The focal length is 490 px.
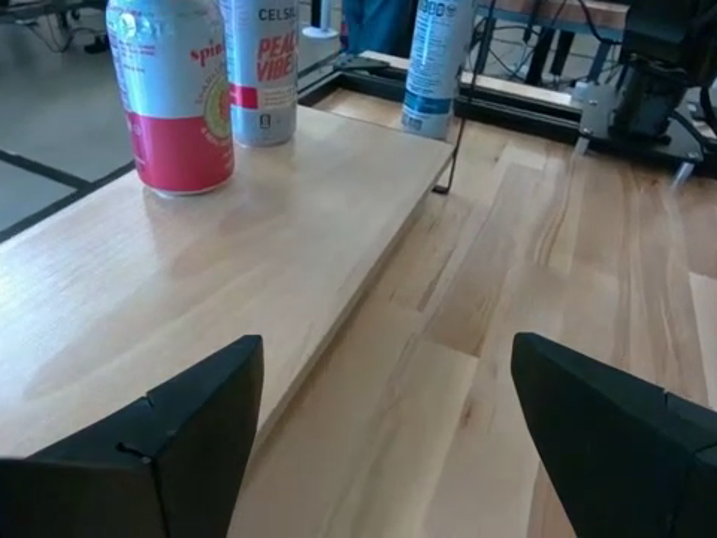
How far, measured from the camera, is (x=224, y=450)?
0.080 meters

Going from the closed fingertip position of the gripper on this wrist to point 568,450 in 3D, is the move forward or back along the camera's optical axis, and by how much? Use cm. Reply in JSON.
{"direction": "back", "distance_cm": 2.4}

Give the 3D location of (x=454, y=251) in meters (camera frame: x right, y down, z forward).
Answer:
(0.075, -0.013, 0.384)

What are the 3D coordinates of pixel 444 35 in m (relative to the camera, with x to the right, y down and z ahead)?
(0.083, -0.228, 0.474)

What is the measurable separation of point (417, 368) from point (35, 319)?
0.204 m

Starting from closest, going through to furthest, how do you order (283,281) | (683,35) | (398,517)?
(398,517) < (283,281) < (683,35)

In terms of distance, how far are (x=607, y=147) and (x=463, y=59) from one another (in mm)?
198

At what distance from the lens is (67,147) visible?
2.214 meters

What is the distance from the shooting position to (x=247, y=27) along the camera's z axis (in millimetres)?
329

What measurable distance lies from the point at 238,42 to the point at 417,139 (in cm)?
17.2

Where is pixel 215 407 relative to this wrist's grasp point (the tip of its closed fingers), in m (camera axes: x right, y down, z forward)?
(-0.030, 0.002, -0.034)

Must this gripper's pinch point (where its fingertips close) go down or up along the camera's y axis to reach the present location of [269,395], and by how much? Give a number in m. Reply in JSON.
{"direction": "down", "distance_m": 0.035}

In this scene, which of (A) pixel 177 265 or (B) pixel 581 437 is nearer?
(B) pixel 581 437

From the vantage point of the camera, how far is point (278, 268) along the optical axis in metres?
0.278

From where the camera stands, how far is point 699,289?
14.81 inches

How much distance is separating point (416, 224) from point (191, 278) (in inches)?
8.12

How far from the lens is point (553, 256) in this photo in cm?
39.3

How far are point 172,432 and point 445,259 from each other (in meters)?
0.327

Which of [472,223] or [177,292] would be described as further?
[472,223]

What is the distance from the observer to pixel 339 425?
254 mm

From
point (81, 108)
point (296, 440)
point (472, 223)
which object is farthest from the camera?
point (81, 108)

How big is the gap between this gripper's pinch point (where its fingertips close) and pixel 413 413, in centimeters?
16.6

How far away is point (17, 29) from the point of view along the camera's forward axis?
11.446 ft

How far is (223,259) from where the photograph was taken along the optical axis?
0.915ft

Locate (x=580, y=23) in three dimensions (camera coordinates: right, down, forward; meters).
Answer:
(0.650, -0.721, 1.430)

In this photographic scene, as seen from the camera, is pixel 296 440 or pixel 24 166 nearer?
pixel 296 440

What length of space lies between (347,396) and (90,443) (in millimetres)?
216
